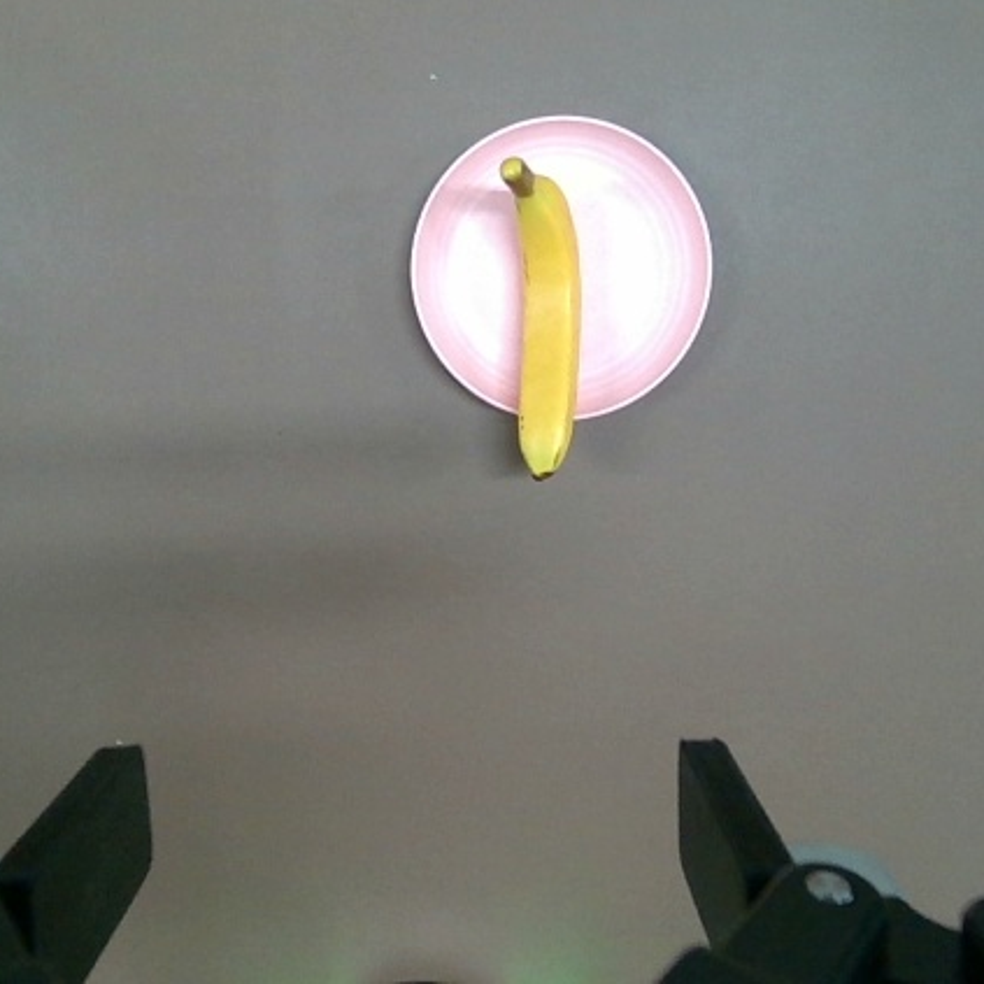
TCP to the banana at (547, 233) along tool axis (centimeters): 40
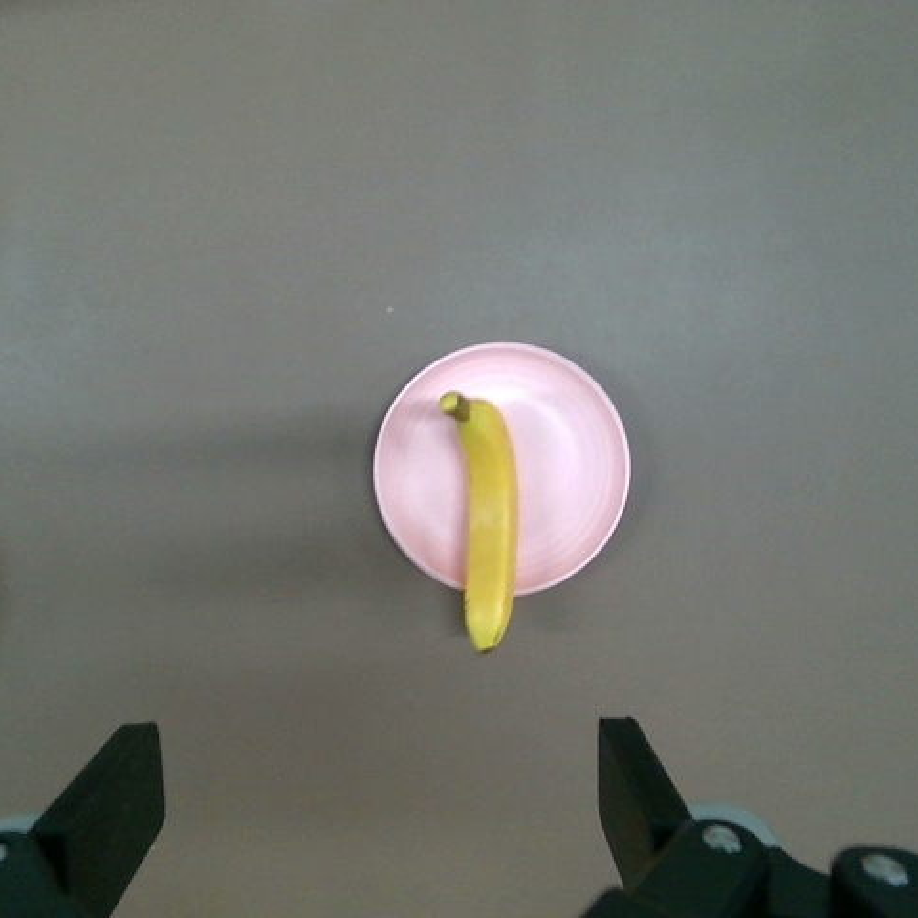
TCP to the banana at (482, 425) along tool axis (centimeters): 37
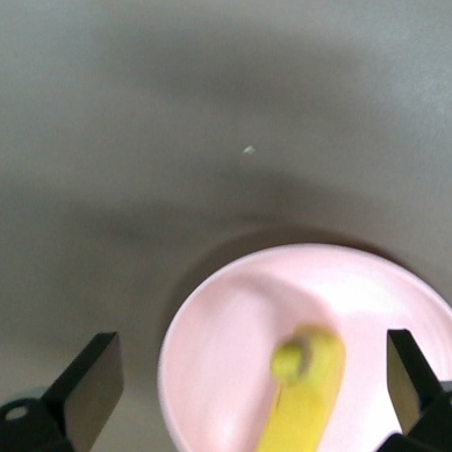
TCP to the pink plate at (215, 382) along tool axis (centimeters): 12
